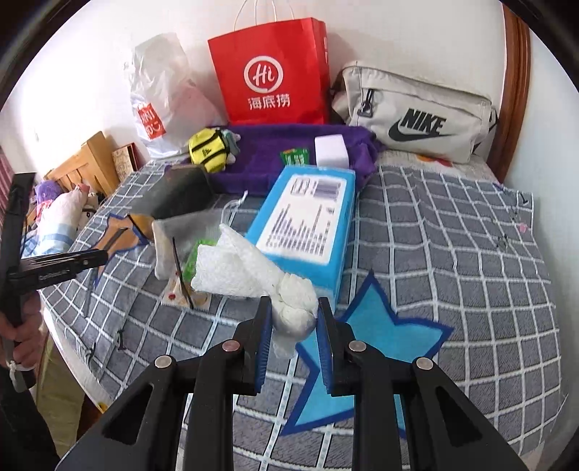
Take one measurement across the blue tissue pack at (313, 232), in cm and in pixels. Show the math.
Real size ≈ 9.1 cm
Edge pixels: (253, 222), (347, 238)
Apparent size = √((347 − 253)² + (238 − 222)²) = 95 px
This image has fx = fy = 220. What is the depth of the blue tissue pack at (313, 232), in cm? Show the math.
Depth = focal length × real size ÷ apparent size = 220 × 9.1 ÷ 95 = 21.1 cm
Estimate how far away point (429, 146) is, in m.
0.354
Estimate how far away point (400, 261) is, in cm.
22.8
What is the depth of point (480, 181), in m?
0.310
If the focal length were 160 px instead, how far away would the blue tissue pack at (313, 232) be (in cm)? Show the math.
Depth = focal length × real size ÷ apparent size = 160 × 9.1 ÷ 95 = 15.3 cm
